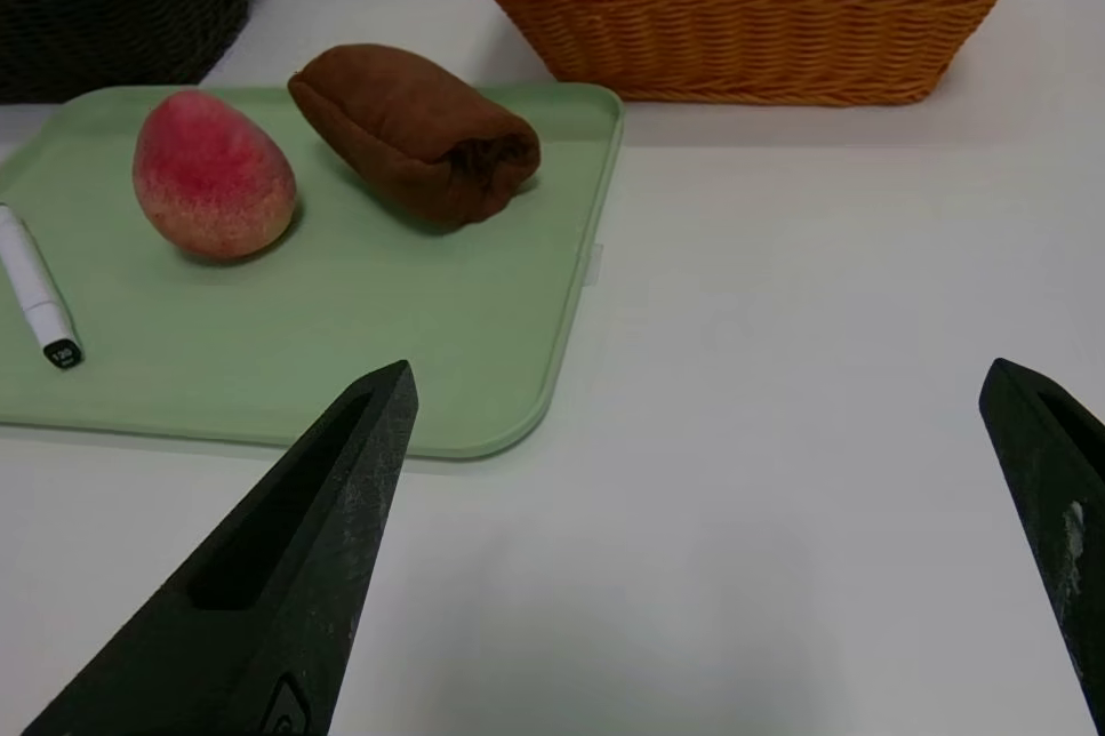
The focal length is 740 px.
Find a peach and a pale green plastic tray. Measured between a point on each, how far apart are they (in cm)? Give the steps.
Peach: pixel (211, 169), depth ≈ 34.5 cm
Pale green plastic tray: pixel (227, 346), depth ≈ 35.2 cm
Difference in the image plane ≈ 8.2 cm
Depth difference = 35.2 - 34.5 = 0.7 cm
Distance = √(difference in the image plane² + depth difference²) = √(8.2² + 0.7²) = 8.2 cm
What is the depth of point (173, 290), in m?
0.380
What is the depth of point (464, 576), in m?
0.272
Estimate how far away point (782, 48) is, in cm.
40.0
